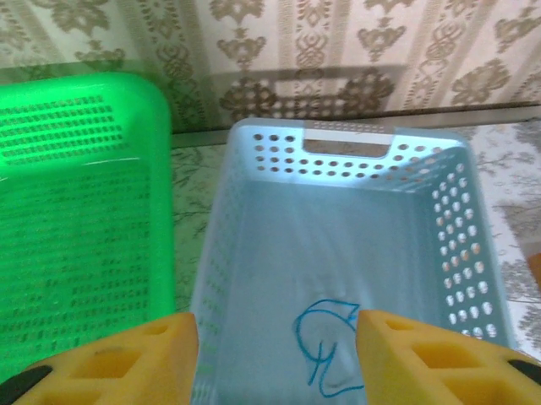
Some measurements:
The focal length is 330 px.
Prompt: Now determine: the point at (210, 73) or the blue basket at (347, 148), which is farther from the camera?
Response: point at (210, 73)

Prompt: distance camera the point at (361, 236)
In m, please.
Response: 0.328

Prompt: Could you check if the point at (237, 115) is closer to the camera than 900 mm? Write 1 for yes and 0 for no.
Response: 1

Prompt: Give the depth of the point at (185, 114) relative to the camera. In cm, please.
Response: 40.3

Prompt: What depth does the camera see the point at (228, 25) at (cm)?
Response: 31.2

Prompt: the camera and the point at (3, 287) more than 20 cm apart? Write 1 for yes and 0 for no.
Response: 1

